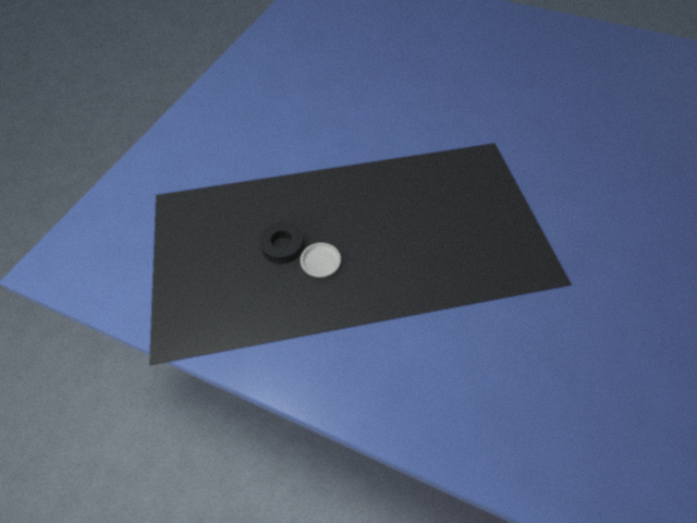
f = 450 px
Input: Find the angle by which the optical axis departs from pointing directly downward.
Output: Approx. 33°
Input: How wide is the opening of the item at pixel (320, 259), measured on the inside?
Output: Approx. 54 mm
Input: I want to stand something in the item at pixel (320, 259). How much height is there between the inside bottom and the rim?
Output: Approx. 7 mm
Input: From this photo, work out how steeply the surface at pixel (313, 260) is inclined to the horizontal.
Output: Approx. 0°
